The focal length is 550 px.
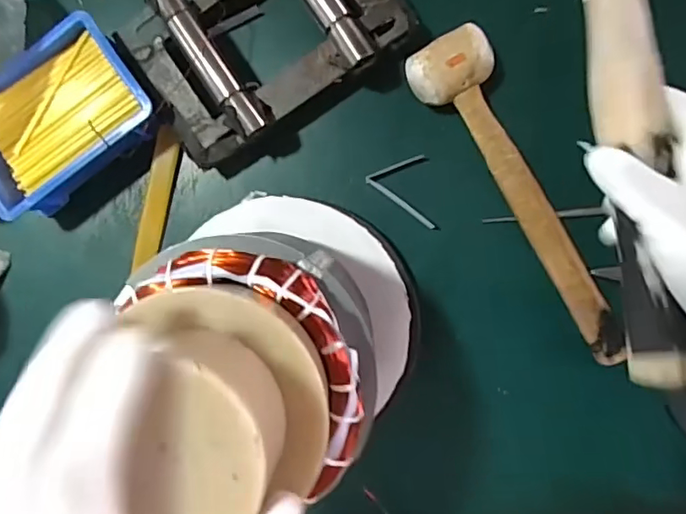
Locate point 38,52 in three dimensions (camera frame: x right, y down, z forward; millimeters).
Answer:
(-232, -156, 395)

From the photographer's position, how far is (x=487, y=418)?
17.71 inches

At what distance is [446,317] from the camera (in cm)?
45.0

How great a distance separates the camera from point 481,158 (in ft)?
1.39

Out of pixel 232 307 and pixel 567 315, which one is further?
pixel 567 315

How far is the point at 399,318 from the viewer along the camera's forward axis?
1.416ft

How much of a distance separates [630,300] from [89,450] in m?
0.30

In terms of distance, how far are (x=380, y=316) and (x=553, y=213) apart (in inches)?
5.76

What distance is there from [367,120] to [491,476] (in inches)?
11.54

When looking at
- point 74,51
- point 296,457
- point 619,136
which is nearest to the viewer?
point 296,457

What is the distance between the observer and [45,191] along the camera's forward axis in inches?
15.74

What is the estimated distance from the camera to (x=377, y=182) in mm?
438

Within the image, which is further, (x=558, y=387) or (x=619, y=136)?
(x=558, y=387)

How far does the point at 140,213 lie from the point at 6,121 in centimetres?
12.3

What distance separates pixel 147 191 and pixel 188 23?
0.461ft

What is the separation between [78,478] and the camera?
169mm

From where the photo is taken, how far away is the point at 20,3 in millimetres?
410

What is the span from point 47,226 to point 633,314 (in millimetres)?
442

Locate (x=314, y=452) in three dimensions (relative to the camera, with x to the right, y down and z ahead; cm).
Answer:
(-1.3, 8.3, 24.1)

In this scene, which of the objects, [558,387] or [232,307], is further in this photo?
[558,387]

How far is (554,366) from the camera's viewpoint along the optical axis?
43.9 cm

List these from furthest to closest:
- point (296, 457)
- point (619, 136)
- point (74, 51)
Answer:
point (74, 51), point (619, 136), point (296, 457)

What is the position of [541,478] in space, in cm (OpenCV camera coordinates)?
(14.8, 16.7, 44.1)
